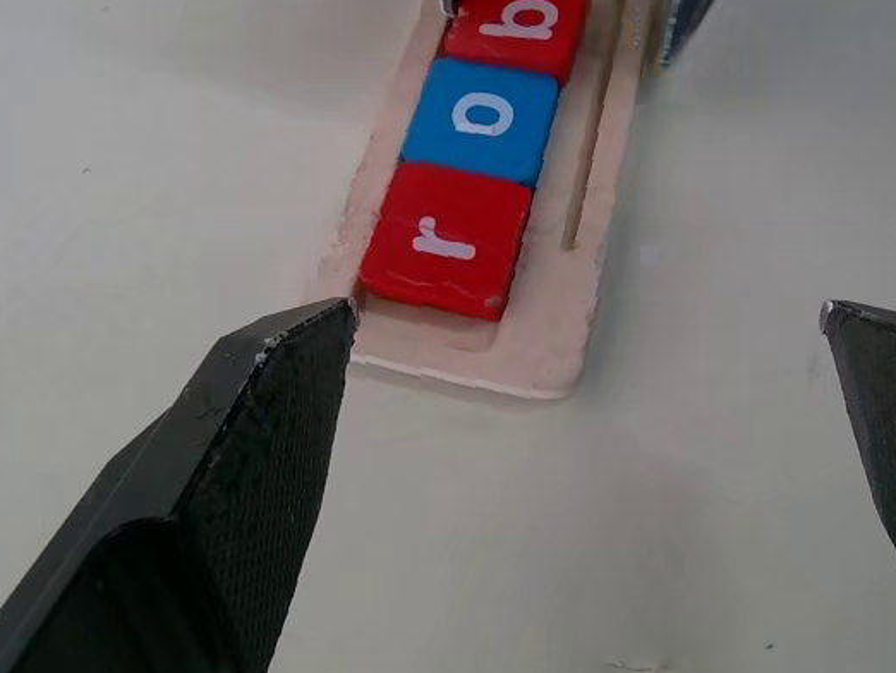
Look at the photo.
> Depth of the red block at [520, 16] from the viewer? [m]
Looks like 0.173 m.
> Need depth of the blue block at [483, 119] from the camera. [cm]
It's 16.1 cm away.
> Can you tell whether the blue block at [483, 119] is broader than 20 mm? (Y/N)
Y
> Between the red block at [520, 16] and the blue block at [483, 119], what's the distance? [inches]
It comes to 1.3 in.
